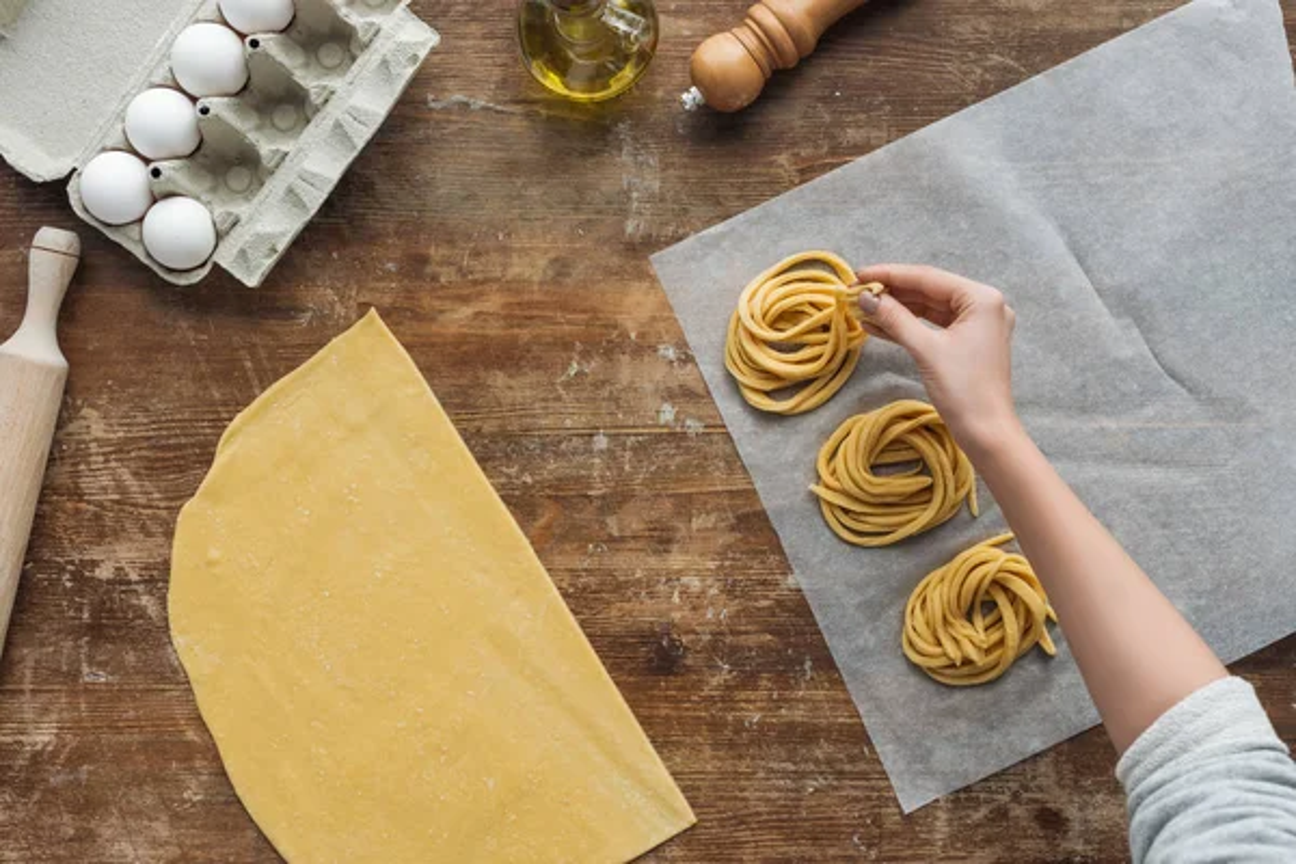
Width-wise, the tangled pasta strand at <795, 333> comes in at 8.2 centimetres.
The z-distance from the camera to the tangled pasta strand at <795, 333> is 107.4 centimetres.
